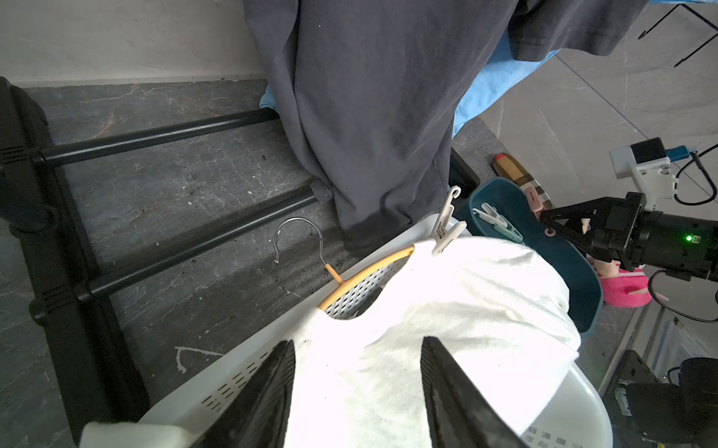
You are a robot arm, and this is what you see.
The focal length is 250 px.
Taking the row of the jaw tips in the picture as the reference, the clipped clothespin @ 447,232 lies above it.
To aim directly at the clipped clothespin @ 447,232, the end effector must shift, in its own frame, down.
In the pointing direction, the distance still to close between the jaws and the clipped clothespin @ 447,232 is 15.4 cm.
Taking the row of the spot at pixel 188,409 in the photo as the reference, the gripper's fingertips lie above it.
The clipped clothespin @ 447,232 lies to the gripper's right.
